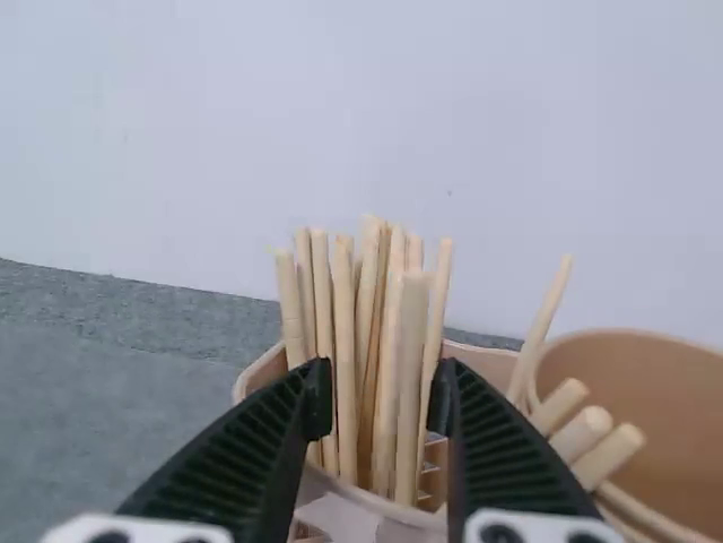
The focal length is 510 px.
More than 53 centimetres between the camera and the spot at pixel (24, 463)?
No.
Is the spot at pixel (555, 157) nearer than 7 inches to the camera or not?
No.
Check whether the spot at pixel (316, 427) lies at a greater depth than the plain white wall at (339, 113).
No.
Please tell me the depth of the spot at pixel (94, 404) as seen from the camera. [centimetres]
31.4 centimetres.
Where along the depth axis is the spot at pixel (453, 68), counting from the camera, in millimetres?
406 millimetres.
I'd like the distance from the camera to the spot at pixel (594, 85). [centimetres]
41.3 centimetres.
